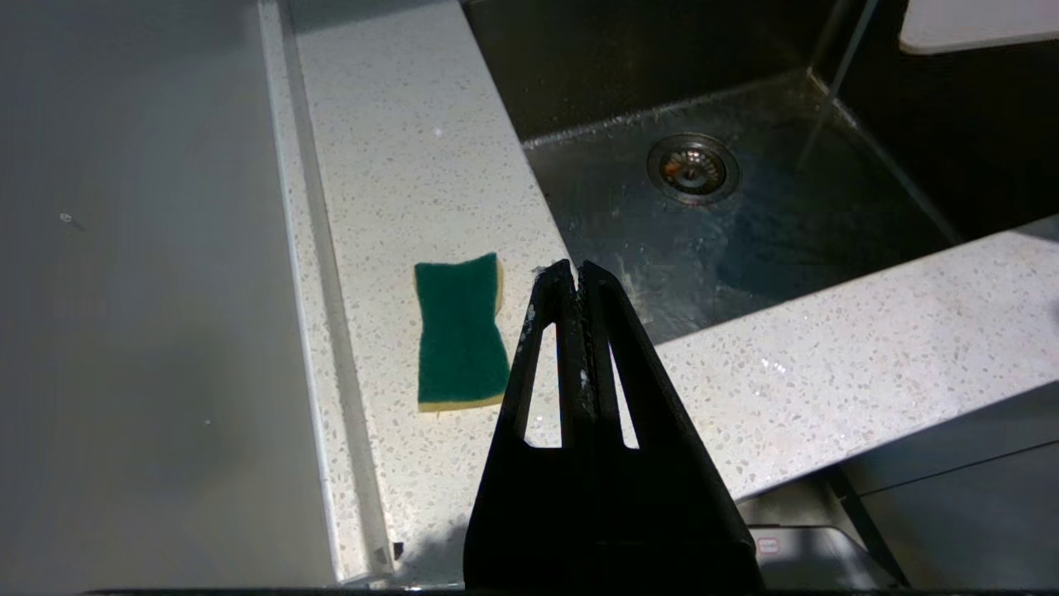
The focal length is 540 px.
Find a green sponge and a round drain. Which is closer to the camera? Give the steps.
Green sponge: at (457, 288), depth ≈ 35.1 cm
Round drain: at (692, 168), depth ≈ 70.5 cm
Comparison: 35.1 < 70.5
Closer: green sponge
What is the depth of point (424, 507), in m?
0.297
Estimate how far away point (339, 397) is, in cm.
28.4
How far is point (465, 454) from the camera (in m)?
0.311
